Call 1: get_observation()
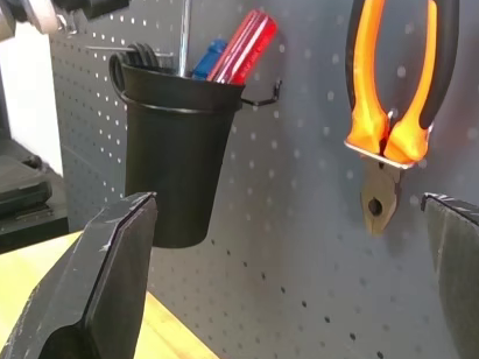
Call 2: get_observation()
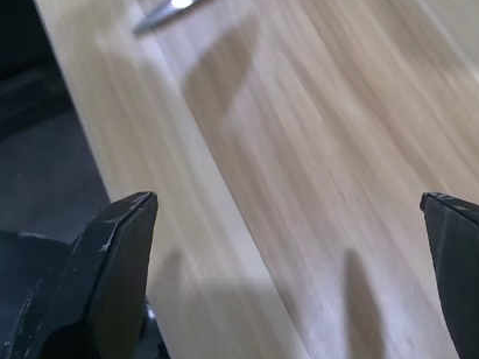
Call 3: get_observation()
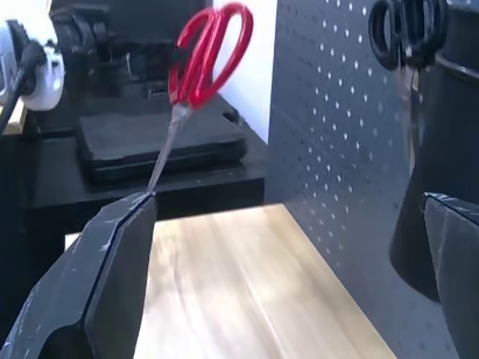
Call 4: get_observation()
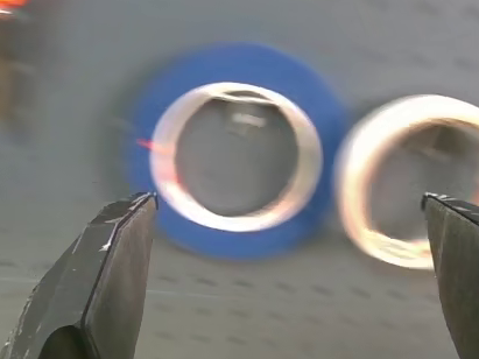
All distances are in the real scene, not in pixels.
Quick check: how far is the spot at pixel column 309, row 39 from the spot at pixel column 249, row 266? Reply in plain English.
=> I get 136 millimeters.
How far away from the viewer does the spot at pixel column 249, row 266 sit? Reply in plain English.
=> About 282 millimeters from the camera.
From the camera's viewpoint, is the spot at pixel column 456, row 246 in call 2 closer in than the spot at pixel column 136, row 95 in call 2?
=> yes
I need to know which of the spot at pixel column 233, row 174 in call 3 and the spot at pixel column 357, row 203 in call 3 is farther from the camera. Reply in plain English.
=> That's the spot at pixel column 233, row 174 in call 3.
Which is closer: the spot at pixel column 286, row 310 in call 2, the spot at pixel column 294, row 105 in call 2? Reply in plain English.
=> Closer: the spot at pixel column 286, row 310 in call 2
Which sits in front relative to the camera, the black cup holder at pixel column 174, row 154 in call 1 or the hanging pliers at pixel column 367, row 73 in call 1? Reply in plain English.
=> The hanging pliers are closest.
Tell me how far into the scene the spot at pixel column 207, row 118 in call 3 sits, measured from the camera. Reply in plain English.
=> About 1073 millimeters from the camera.
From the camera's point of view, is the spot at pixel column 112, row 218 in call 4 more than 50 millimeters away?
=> yes
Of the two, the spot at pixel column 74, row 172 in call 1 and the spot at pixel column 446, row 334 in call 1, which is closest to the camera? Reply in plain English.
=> the spot at pixel column 446, row 334 in call 1
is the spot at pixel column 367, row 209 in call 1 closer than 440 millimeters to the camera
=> yes
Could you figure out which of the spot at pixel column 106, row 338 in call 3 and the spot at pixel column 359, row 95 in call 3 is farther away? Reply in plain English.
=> It would be the spot at pixel column 359, row 95 in call 3.
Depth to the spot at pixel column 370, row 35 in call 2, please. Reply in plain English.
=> The depth is 237 millimeters.
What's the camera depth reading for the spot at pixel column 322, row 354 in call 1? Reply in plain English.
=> Around 365 millimeters.
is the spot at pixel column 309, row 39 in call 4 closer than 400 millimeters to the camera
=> yes
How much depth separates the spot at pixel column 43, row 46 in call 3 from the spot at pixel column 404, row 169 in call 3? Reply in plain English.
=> Roughly 102 millimeters farther from the camera.
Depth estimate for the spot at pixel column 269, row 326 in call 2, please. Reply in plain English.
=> About 190 millimeters from the camera.
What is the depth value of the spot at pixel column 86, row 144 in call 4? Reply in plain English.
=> It's about 255 millimeters away.
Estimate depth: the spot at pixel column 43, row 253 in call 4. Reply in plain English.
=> Estimated at 285 millimeters.
